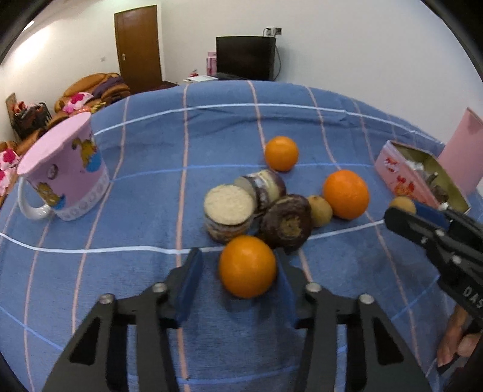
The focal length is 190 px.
| width of the small orange at (247,266) | 3.6 centimeters. |
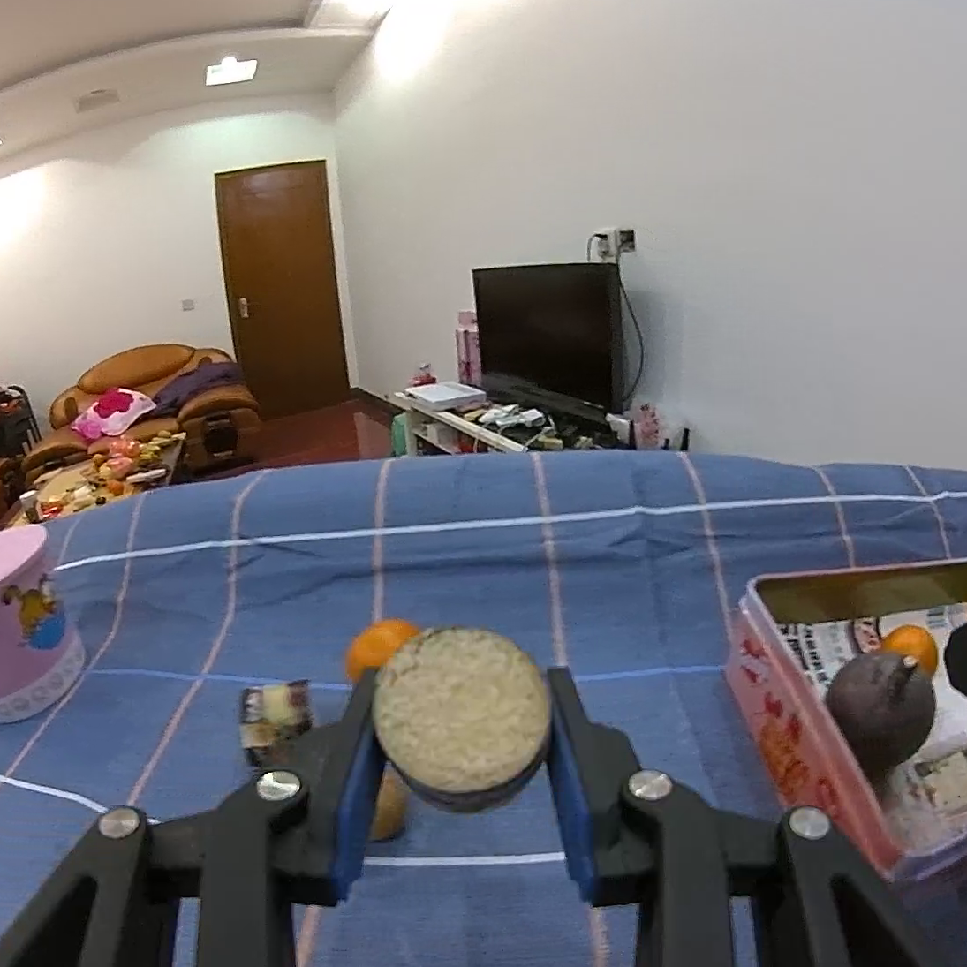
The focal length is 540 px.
| width of the round cake at (462,712) | 3.2 centimeters. |
